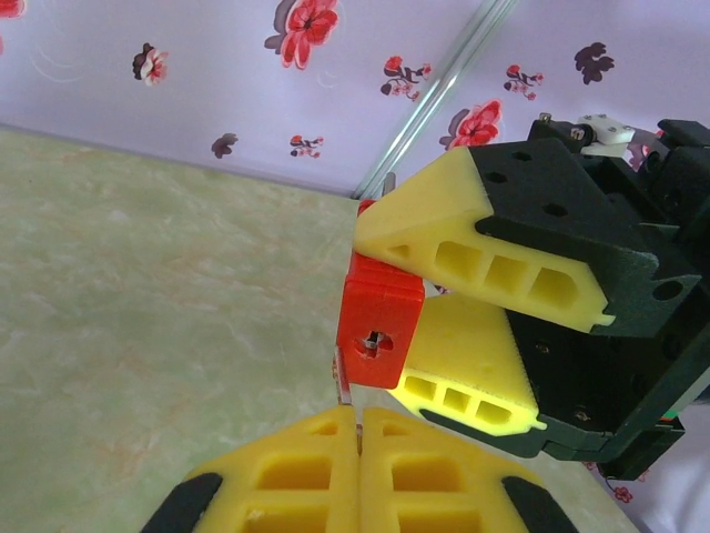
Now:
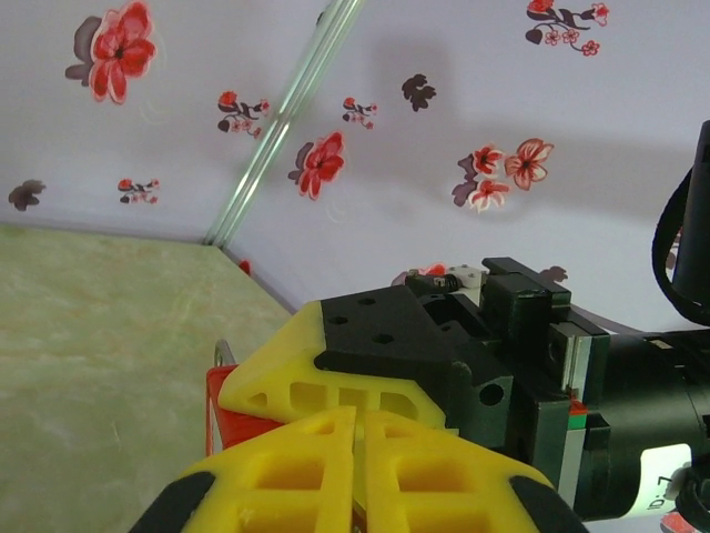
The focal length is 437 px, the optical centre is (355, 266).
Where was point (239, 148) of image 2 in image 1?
[396, 110]
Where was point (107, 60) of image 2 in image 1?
[297, 31]
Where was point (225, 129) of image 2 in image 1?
[387, 92]
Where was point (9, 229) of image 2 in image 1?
[211, 174]
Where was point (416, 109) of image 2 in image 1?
[587, 81]
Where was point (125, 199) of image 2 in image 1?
[295, 153]
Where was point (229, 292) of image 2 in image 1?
hidden
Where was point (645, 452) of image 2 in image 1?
out of view
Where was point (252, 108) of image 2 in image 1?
[414, 72]
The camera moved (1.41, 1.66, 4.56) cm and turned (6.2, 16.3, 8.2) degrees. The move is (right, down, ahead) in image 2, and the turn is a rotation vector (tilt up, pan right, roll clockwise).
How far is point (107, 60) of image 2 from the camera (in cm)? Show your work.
Same point in image 1: (297, 31)
Lens distortion: small
With the camera's turn undone = (297, 31) rotated by (-6.2, -16.3, -8.2) degrees = (136, 91)
Parallax in y = 91 - 60 = 31 px
Pixels from centre = 91 - 266 = -175 px
Depth = (focal length * move down - pixels from centre * move ahead) / parallax = (437 * 1.66 - (-175) * 4.56) / 31 = (725.42 - (-798)) / 31 = 1523.42 / 31 = 49.1 cm
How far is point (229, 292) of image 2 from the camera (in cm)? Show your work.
Same point in image 1: hidden, so can't triangulate
Estimated depth ≈ 63.2 cm
